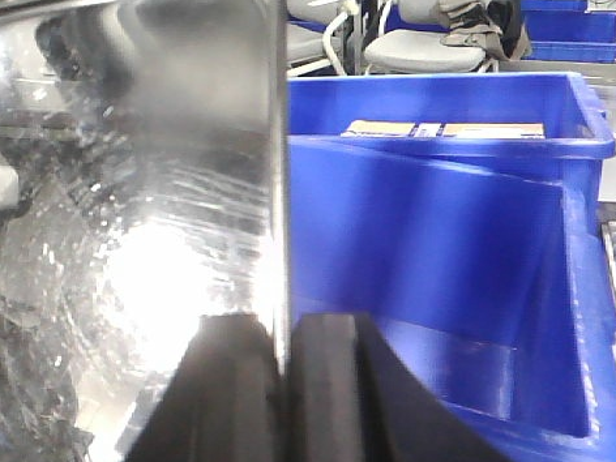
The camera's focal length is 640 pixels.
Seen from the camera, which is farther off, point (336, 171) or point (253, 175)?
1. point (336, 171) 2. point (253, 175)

1

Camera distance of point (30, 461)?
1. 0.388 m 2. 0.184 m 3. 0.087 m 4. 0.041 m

2

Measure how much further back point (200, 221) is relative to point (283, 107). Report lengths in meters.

0.023 m.

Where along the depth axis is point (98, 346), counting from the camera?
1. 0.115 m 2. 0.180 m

2

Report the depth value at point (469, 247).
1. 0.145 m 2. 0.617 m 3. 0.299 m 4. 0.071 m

2

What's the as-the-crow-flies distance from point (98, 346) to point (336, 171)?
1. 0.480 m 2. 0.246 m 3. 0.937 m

1

